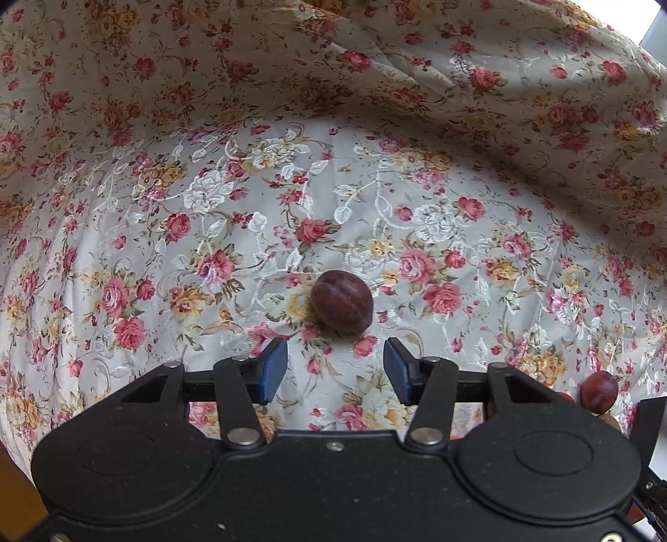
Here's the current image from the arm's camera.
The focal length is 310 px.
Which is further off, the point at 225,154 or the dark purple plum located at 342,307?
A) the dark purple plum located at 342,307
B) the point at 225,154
B)
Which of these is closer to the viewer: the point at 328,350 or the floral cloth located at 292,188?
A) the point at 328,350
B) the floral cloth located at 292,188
A)
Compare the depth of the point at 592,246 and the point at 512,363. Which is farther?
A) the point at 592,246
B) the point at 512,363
A)
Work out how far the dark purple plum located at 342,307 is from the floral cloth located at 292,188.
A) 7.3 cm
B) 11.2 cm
B)
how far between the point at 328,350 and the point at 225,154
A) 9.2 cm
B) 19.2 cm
B)
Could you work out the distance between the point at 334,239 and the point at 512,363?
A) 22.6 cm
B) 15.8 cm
B)
